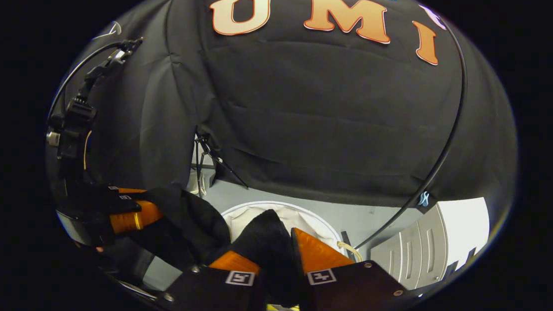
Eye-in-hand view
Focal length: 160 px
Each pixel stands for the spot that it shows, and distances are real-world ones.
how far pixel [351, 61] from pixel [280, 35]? 30.2 centimetres
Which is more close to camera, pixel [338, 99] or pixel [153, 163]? pixel [338, 99]
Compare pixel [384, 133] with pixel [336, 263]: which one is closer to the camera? pixel [336, 263]
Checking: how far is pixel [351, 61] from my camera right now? 47.5 centimetres
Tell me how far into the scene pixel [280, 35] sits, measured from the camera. 45.2 centimetres
